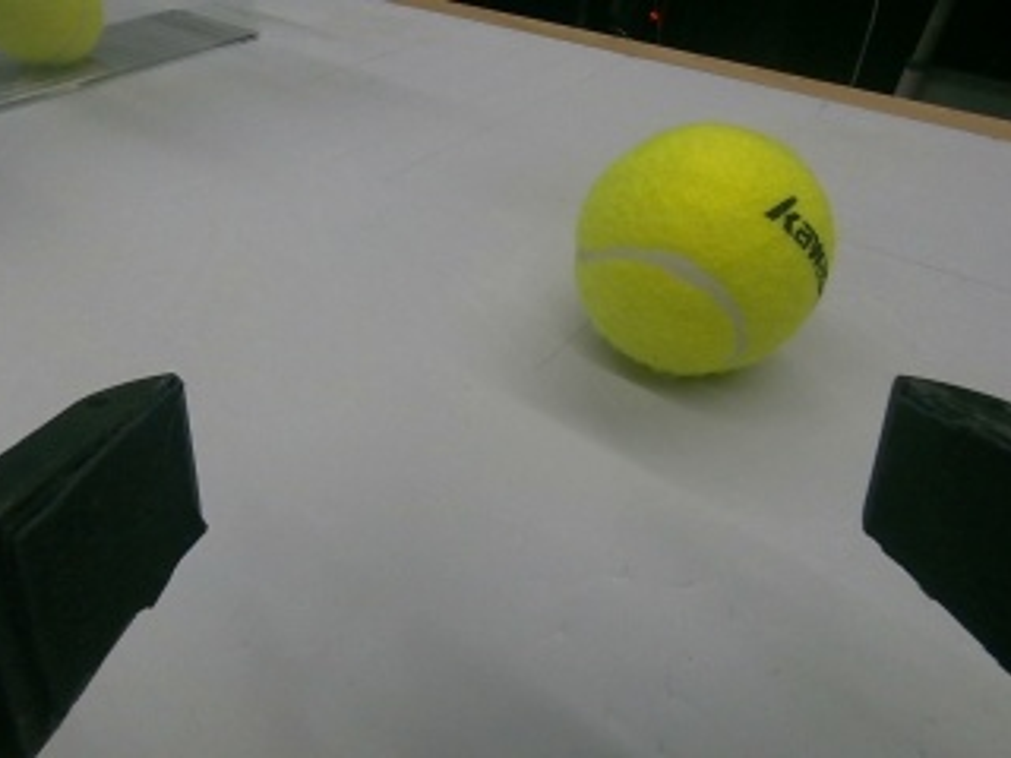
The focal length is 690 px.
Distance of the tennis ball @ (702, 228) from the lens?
15.5 centimetres
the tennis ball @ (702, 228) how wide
6.0 centimetres
